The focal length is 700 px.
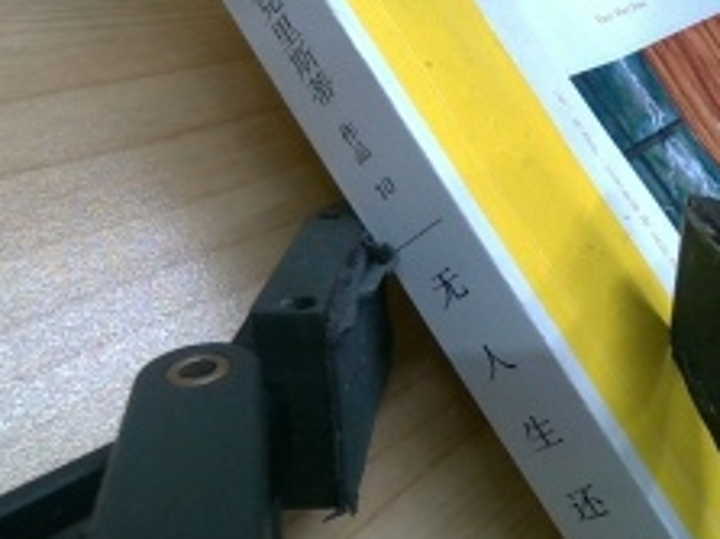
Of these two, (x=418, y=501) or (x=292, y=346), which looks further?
(x=418, y=501)

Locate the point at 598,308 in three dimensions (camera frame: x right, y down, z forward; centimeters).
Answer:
(3.4, 0.5, 9.5)

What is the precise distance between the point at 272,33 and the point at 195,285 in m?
0.04

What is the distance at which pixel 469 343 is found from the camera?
0.09 metres

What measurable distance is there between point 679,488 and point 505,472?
1.16 inches

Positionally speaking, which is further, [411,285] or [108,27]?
[108,27]

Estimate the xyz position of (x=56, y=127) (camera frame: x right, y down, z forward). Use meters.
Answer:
(-0.041, -0.020, 0.106)

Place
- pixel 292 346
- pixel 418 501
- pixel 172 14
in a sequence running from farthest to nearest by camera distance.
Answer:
pixel 172 14
pixel 418 501
pixel 292 346

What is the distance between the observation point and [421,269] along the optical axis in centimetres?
9.1

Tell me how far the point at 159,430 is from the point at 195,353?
0.45 inches

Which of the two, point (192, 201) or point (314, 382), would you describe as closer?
point (314, 382)

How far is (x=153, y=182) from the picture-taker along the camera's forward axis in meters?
0.11

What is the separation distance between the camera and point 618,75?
132 millimetres

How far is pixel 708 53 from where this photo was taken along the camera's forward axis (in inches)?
6.11

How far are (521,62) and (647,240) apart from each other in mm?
37

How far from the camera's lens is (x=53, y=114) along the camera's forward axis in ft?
0.35

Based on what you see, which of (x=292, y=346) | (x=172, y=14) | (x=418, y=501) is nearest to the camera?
(x=292, y=346)

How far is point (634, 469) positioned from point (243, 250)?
6.3 centimetres

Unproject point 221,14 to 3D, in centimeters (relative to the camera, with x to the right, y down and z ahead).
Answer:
(-2.3, -4.4, 12.7)

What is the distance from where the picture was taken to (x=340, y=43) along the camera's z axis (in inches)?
3.50

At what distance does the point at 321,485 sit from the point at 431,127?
4.6cm

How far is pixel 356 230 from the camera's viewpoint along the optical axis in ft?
0.30

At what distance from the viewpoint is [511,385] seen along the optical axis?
0.291 feet
